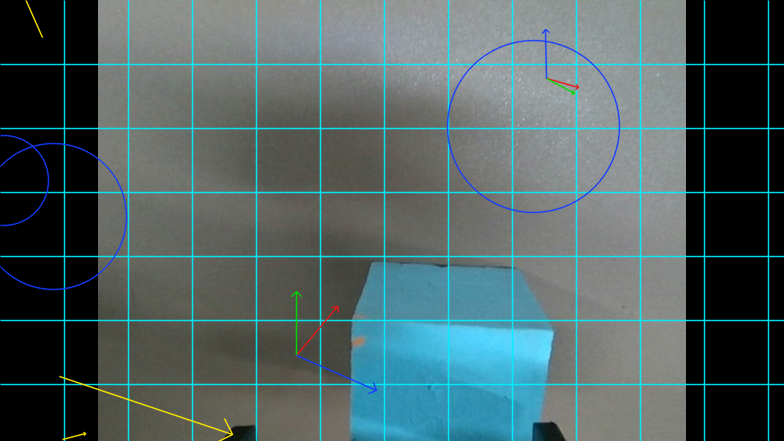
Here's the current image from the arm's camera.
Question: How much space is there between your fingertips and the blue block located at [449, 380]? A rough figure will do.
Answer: 3 cm

